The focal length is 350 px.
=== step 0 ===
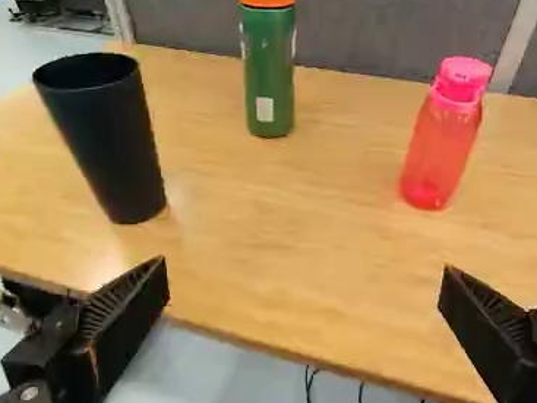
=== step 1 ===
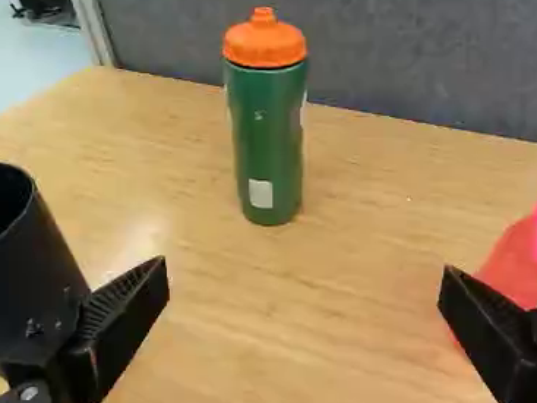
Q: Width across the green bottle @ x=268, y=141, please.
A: About 66 mm.
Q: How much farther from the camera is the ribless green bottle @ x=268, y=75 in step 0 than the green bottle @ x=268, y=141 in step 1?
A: 153 mm.
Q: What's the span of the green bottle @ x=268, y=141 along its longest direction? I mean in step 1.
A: About 219 mm.
